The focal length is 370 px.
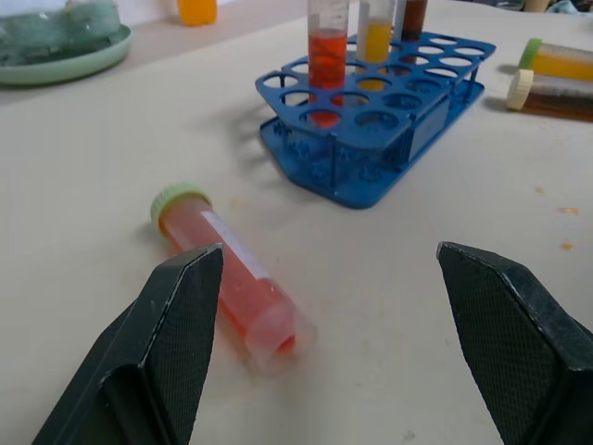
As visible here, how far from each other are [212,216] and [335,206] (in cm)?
8.5

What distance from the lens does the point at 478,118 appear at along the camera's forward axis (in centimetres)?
33.9

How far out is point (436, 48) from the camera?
0.353 m

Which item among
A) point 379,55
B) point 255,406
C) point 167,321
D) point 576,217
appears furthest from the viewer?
point 379,55

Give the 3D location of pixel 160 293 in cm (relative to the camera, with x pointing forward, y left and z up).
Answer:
(7.0, 2.6, -1.3)

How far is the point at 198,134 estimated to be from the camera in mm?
324

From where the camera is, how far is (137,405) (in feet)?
0.197

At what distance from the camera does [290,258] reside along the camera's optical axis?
21.2 cm

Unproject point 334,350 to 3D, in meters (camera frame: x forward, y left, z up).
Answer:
(0.167, -0.017, -0.058)

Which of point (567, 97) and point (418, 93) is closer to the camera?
point (418, 93)

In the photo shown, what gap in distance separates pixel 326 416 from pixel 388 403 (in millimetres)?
26

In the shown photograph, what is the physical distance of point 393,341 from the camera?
17.0 centimetres

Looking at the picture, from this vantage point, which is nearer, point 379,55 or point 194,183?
point 194,183

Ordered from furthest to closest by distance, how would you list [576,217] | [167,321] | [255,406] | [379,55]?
1. [379,55]
2. [576,217]
3. [255,406]
4. [167,321]

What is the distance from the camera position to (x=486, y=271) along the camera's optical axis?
79mm

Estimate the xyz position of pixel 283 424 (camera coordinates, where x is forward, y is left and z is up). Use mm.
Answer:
(143, 6, -79)

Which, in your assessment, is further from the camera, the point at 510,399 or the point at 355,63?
the point at 355,63

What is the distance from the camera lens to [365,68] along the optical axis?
31.4 centimetres

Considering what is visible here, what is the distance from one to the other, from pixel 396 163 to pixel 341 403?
6.98 inches

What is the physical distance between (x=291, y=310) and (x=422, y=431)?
0.071 meters

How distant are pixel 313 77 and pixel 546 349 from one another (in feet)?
0.846

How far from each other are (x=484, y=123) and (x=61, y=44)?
482 millimetres

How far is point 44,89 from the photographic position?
420mm
